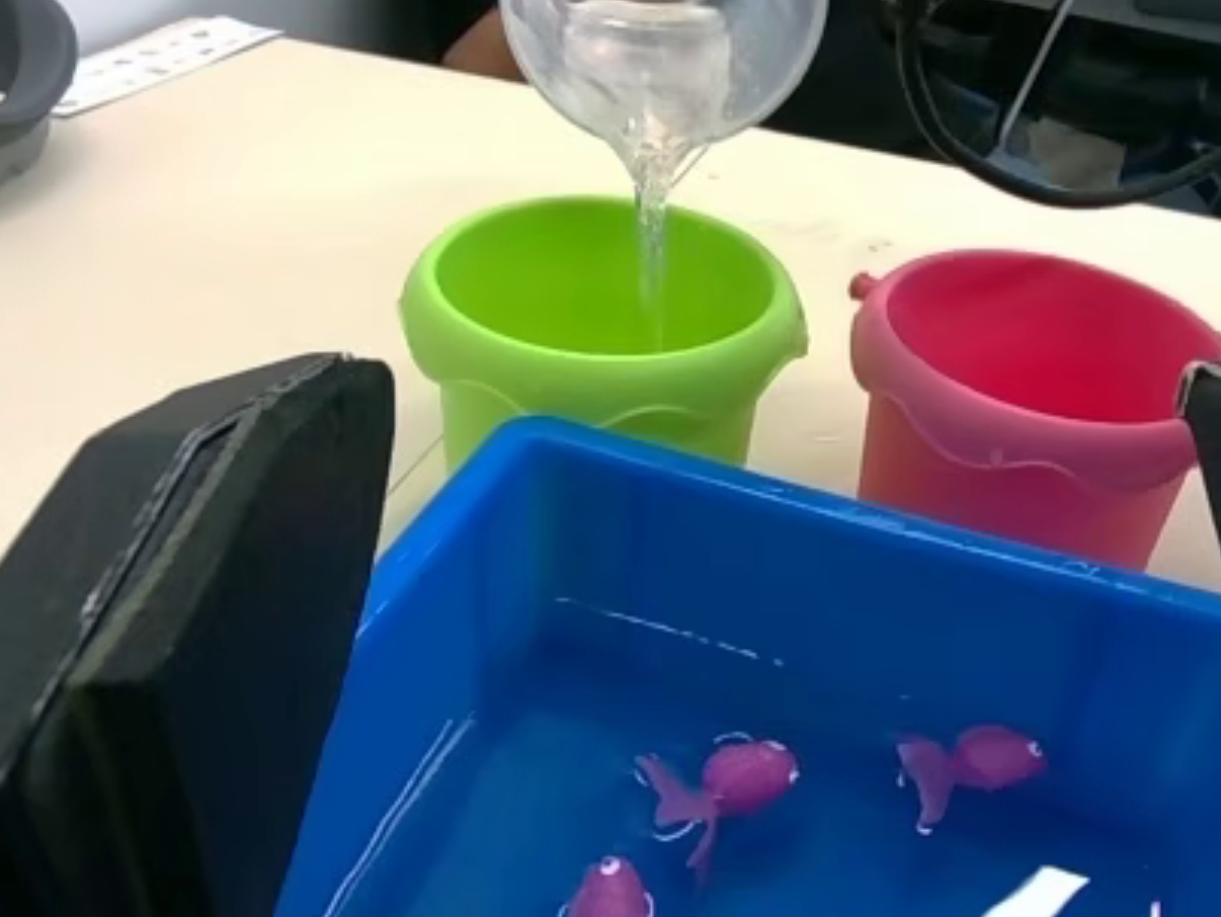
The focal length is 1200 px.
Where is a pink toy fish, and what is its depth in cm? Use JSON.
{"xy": [991, 757], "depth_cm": 28.9}
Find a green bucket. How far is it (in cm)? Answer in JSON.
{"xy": [694, 374], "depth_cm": 32.0}
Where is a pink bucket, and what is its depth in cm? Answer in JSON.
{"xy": [1019, 374], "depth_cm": 40.3}
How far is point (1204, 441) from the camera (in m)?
0.101
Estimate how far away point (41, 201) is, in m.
0.588
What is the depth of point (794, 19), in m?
0.330
